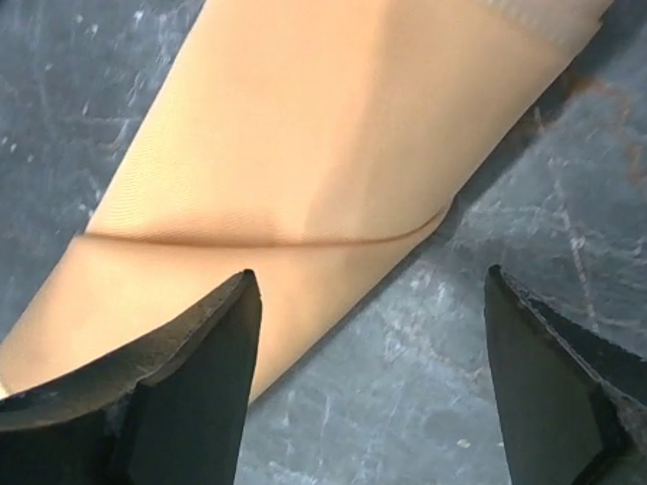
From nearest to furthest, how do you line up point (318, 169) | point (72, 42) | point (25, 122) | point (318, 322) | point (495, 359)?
point (495, 359)
point (318, 169)
point (318, 322)
point (72, 42)
point (25, 122)

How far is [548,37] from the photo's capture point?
13.2 cm

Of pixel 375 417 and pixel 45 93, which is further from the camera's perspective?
pixel 45 93

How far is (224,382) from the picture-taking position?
0.381 feet

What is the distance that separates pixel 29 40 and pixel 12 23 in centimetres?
1.5

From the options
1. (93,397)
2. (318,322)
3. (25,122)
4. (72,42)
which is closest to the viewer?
(93,397)

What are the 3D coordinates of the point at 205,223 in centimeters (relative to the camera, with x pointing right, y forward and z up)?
(-3.2, 17.1, 0.5)

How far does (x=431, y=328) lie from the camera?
0.182 meters

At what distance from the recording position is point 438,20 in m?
0.135

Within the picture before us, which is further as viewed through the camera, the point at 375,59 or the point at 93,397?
the point at 375,59

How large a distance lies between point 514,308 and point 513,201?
5.5 cm

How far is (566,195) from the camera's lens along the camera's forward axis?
0.155 metres

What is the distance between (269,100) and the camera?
0.500ft

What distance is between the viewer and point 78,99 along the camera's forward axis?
0.262 metres

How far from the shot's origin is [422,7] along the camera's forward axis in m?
0.135

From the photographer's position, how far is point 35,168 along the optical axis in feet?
0.936

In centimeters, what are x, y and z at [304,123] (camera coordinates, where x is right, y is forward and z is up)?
(-0.4, 15.1, 2.9)

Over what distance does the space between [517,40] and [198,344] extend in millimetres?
94

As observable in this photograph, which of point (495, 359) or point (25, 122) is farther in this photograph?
point (25, 122)

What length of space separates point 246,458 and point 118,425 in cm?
17.1

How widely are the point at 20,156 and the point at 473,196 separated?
0.216m

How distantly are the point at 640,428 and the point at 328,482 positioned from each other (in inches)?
6.55

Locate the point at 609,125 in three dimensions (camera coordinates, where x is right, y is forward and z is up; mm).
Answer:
(71, 147, 29)
